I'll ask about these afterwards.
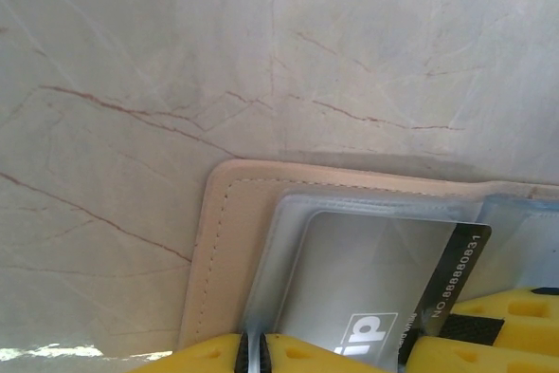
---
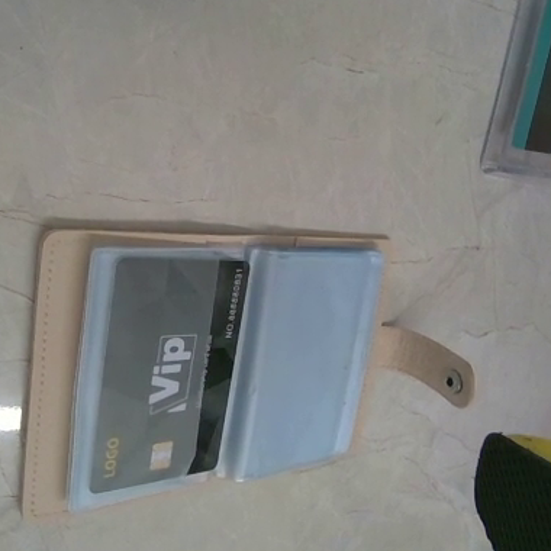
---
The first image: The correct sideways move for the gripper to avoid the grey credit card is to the left.
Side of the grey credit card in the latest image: left.
